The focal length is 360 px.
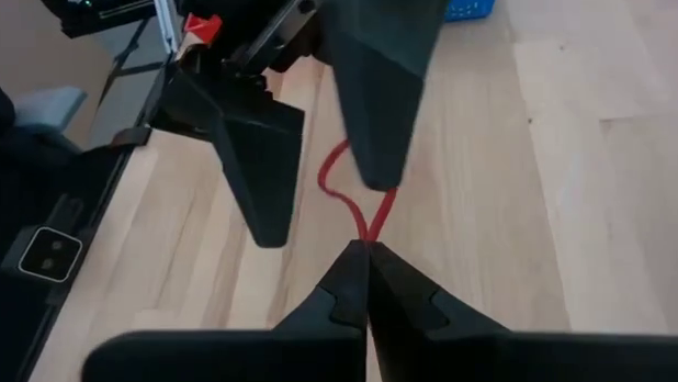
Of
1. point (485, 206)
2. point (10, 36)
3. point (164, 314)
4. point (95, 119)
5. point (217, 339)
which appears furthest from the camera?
point (95, 119)

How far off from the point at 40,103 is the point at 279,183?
0.772 m

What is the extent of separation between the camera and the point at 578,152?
260mm

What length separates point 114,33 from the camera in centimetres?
240.2

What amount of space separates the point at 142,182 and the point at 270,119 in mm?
295

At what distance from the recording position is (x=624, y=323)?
0.202 m

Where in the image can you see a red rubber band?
[356, 198]

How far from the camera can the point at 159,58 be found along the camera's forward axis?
6.945 feet

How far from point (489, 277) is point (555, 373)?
0.712 feet

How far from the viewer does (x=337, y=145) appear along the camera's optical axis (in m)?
0.330

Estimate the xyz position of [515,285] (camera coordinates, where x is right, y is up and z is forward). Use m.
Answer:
(0.113, -0.061, 0.228)

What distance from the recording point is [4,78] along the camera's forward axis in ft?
5.171

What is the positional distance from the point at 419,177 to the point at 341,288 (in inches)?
8.93

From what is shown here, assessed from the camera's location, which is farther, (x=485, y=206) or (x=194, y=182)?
(x=194, y=182)

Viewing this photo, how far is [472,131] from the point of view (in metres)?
0.296

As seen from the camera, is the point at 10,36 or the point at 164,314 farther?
the point at 10,36

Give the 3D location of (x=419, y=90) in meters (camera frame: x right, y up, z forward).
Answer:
(0.023, 0.029, 0.104)

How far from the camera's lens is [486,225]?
253mm
